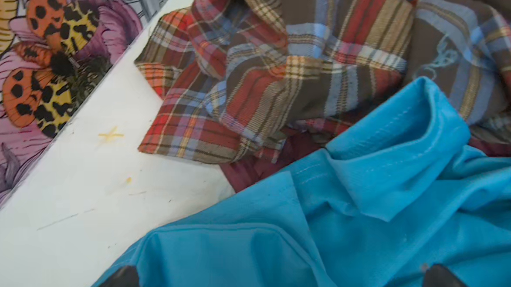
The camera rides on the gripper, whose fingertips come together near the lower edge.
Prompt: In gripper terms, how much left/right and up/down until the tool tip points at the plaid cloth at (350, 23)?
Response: Right: 4.5 cm, then up: 5.4 cm

